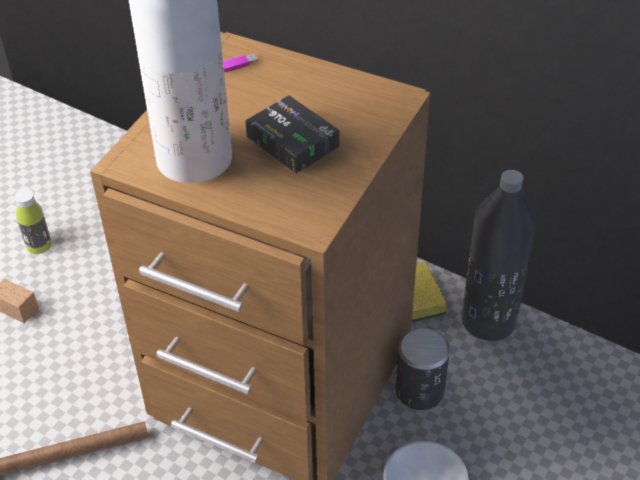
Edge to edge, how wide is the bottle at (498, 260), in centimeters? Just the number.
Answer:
9
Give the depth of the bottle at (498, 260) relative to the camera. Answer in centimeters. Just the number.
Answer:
152
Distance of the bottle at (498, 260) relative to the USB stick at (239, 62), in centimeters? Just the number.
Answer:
48
